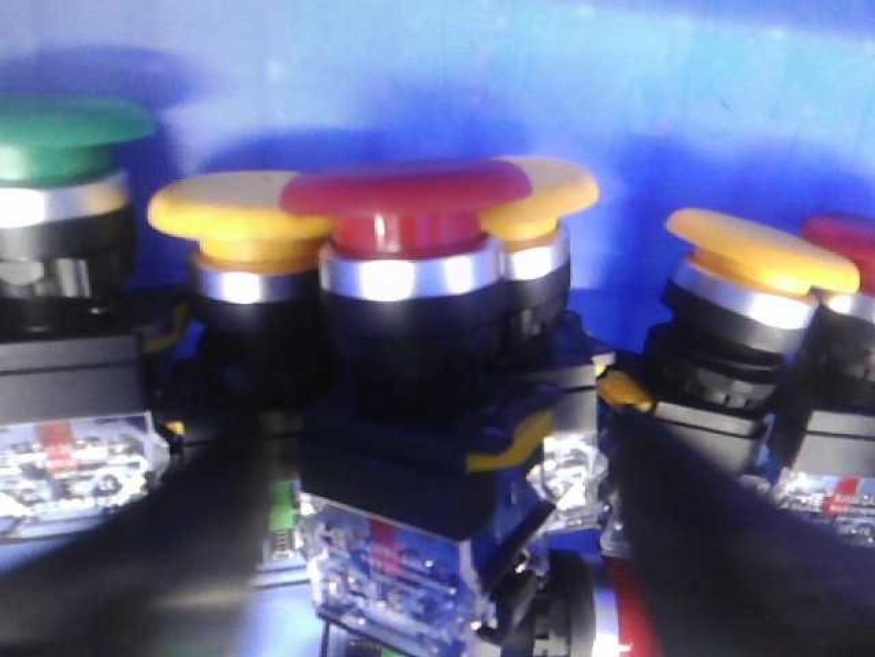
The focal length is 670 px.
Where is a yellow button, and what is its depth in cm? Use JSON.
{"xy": [752, 253], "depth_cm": 13.1}
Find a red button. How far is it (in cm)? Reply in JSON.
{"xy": [414, 208], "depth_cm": 8.8}
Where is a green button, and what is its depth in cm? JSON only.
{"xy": [56, 137], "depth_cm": 10.3}
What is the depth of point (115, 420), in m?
0.116
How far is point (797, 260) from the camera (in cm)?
12.9
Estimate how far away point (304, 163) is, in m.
0.146
